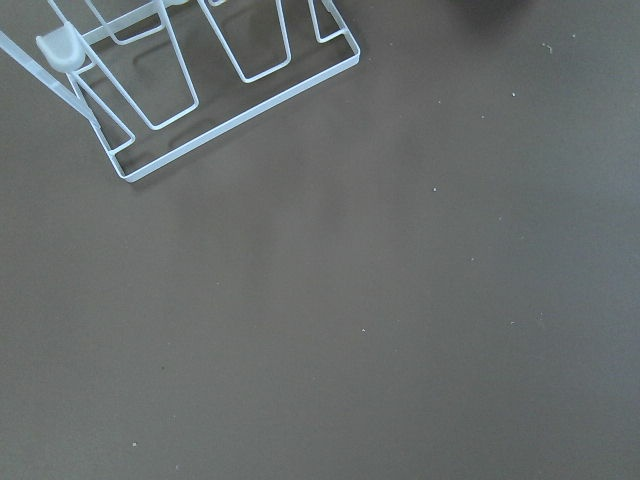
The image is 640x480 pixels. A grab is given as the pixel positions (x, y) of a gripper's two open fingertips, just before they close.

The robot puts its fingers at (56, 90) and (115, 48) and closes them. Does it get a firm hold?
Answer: Yes

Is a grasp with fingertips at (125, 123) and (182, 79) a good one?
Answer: No

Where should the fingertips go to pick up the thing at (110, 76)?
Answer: [[57, 96], [115, 44]]

